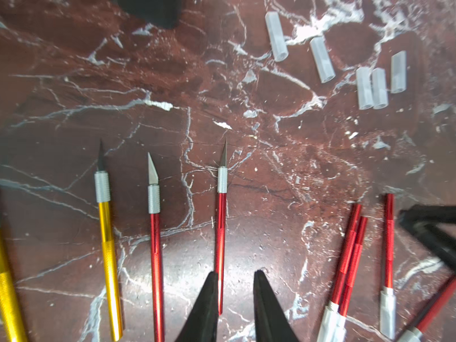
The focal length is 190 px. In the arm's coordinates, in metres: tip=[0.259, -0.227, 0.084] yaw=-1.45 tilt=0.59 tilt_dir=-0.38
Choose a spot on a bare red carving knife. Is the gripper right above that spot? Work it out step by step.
Bare red carving knife: pixel (221, 231)
Going straight down, the gripper lands at: (209, 237)
Gap right in the picture ~ 0.010 m
Gap up in the picture ~ 0.004 m
Picture right, in the arm's axes = (cos(yaw), sin(yaw)) = (cos(-1.45), sin(-1.45)) = (0.121, -0.993)
Picture up, in the arm's axes = (-sin(yaw), cos(yaw)) = (0.993, 0.121)
Move = gap right * picture right + gap up * picture up = 0.010 * (0.121, -0.993) + 0.004 * (0.993, 0.121) = (0.005, -0.009) m
New position = tip + move = (0.259, -0.227) + (0.005, -0.009) = (0.264, -0.236) m
Length of the move = sqrt(0.005**2 + (-0.009)**2) = 0.010 m
Lined up (within 0.02 m)? 0.010 < 0.02, so yes
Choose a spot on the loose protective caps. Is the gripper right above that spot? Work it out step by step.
Loose protective caps: pixel (380, 88)
Going straight down, the gripper lands at: (209, 237)
Gap right in the picture ~ 0.183 m
Gap up in the picture ~ 0.137 m
Picture right, in the arm's axes = (cos(yaw), sin(yaw)) = (cos(-1.45), sin(-1.45)) = (0.121, -0.993)
Picture up, in the arm's axes = (-sin(yaw), cos(yaw)) = (0.993, 0.121)
Move = gap right * picture right + gap up * picture up = 0.183 * (0.121, -0.993) + 0.137 * (0.993, 0.121) = (0.158, -0.165) m
New position = tip + move = (0.259, -0.227) + (0.158, -0.165) = (0.417, -0.392) m
Length of the move = sqrt(0.158**2 + (-0.165)**2) = 0.228 m
Lined up (within 0.02 m)? 0.228 >= 0.02, so no
